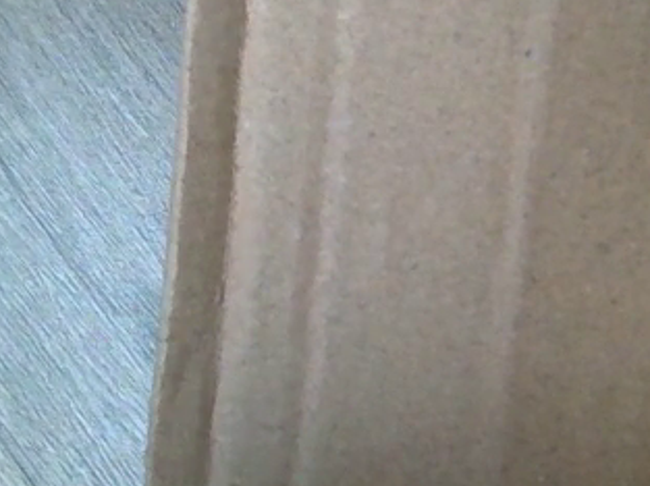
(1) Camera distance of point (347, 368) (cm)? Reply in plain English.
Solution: The distance between the lens and point (347, 368) is 6.8 centimetres.
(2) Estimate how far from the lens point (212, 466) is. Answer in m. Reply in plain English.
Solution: Point (212, 466) is at a depth of 0.071 metres.
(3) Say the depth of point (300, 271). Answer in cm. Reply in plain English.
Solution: Point (300, 271) appears at a camera distance of 6.8 centimetres.
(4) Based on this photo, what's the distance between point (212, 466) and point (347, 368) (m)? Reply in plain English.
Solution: A string stretched from point (212, 466) to point (347, 368) would measure 0.015 metres.
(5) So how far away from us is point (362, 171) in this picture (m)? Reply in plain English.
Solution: Relative to the camera, point (362, 171) sits at a depth of 0.067 metres.
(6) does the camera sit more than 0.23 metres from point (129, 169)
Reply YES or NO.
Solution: NO
